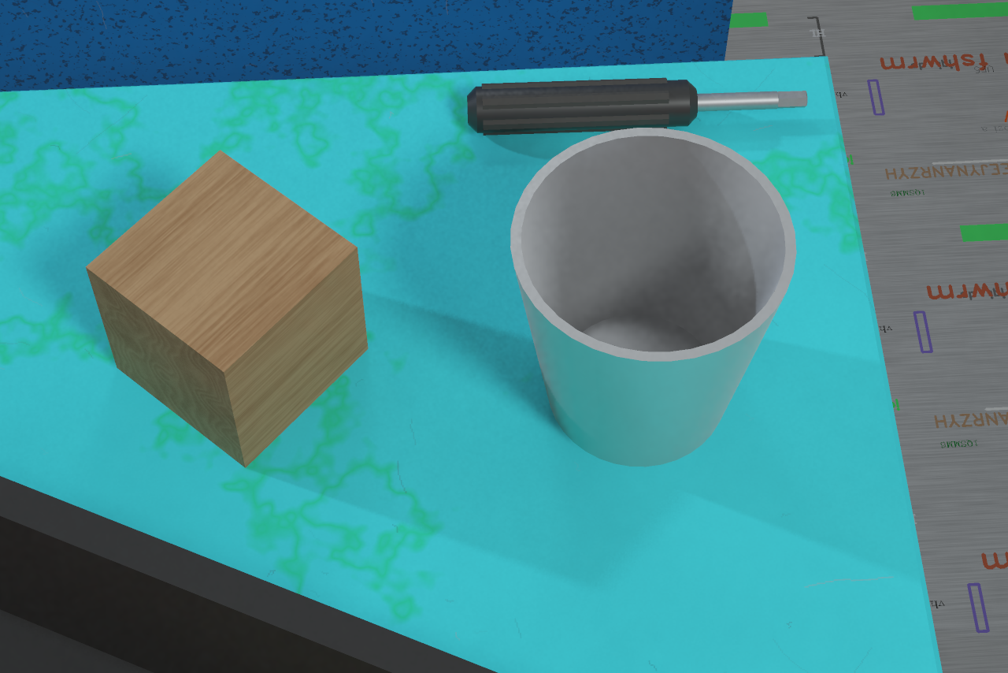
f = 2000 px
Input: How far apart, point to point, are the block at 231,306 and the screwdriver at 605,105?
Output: 160 millimeters or so.
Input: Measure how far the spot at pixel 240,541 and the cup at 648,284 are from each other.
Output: Close to 148 millimeters.
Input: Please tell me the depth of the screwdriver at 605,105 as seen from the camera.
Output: 665 millimeters, roughly.
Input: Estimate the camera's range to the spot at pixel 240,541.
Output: It's about 595 millimeters away.
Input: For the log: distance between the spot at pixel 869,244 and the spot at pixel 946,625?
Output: Approximately 365 millimeters.
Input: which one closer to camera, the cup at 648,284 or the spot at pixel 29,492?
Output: The spot at pixel 29,492 sits closer.
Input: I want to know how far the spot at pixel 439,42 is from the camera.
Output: It's about 987 millimeters away.
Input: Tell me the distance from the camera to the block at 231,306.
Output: Its depth is about 573 millimeters.
